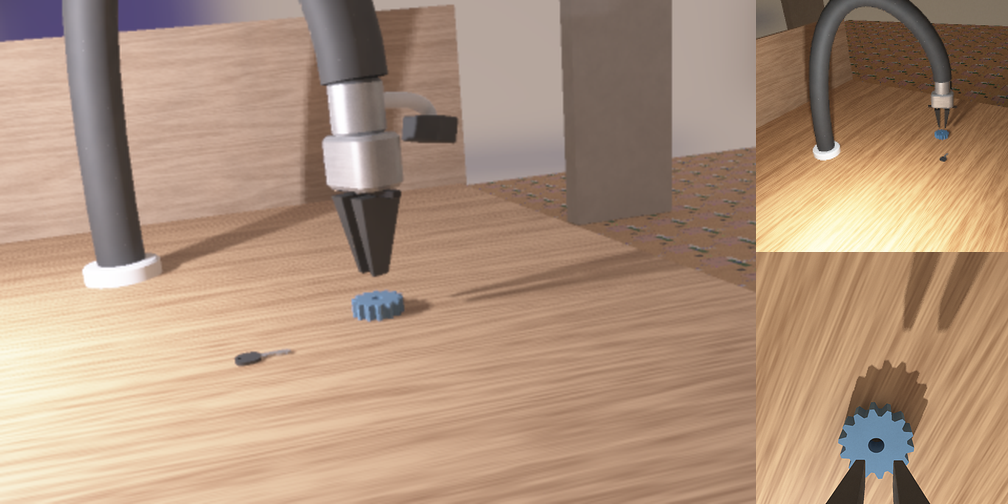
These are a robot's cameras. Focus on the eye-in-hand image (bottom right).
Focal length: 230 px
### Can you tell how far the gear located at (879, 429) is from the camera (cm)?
about 13.7 cm

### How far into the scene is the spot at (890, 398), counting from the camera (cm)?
about 14.7 cm

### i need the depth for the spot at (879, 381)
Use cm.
about 14.5 cm

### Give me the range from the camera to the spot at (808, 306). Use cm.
about 13.5 cm

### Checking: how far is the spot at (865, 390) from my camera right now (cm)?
about 14.6 cm

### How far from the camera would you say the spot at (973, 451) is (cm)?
about 15.5 cm

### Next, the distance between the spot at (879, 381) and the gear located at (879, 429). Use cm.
about 3.0 cm

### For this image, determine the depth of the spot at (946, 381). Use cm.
about 14.5 cm

